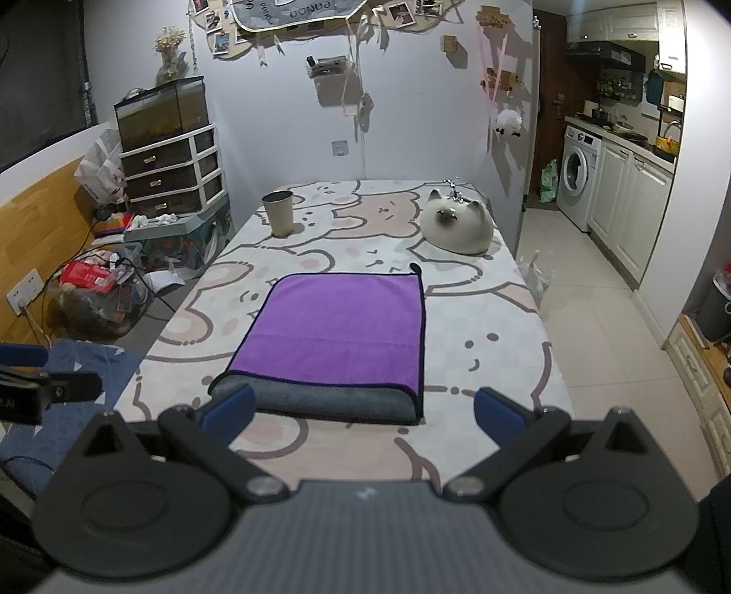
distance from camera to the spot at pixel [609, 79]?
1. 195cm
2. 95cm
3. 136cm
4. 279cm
1
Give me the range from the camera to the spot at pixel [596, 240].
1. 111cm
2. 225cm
2
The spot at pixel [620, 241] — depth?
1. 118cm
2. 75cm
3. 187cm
3
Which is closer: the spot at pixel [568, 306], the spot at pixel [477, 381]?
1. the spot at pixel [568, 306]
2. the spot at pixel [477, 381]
2
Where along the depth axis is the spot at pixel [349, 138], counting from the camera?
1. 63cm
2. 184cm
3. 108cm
3
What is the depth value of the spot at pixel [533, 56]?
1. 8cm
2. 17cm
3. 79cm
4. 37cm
3
